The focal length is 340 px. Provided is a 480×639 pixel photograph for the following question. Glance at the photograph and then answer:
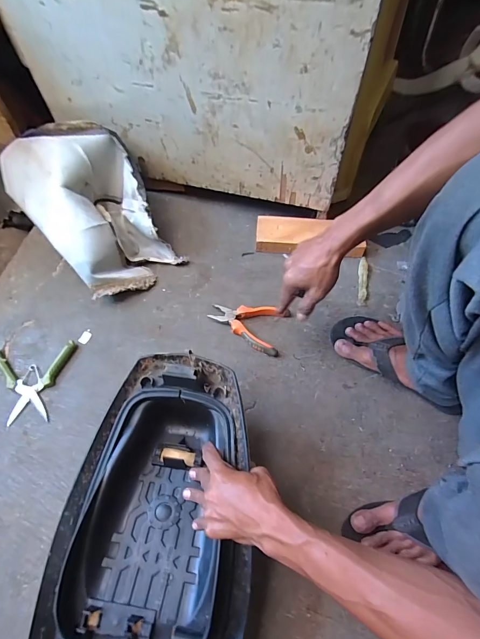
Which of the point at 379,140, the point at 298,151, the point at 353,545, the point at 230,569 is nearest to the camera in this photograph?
the point at 353,545

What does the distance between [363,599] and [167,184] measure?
0.863 m

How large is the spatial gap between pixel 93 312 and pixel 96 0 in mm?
475

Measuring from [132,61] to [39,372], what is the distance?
0.563 m

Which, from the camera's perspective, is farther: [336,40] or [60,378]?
[60,378]

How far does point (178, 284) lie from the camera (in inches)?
29.41

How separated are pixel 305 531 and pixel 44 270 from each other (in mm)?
733

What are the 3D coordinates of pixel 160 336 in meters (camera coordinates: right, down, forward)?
(-0.157, 0.048, 0.671)

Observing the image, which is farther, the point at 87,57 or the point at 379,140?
the point at 379,140

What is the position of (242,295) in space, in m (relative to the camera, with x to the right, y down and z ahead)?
(0.006, -0.035, 0.741)

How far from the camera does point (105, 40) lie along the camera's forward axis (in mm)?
656

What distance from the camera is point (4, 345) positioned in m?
0.661

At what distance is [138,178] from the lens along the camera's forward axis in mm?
729

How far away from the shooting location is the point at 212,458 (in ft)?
1.355

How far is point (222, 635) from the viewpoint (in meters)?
0.339

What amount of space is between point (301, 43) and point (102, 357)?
0.593 meters

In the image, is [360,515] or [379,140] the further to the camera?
[379,140]

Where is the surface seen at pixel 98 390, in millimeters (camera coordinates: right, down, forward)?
(-264, 144, 615)

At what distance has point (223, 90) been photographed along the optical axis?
0.660 metres

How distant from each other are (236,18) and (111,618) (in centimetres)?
83.2

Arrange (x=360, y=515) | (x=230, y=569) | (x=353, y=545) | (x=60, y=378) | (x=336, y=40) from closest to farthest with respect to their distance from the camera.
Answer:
(x=353, y=545) → (x=230, y=569) → (x=360, y=515) → (x=336, y=40) → (x=60, y=378)

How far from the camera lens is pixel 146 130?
0.764 metres

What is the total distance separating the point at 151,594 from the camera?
369 mm
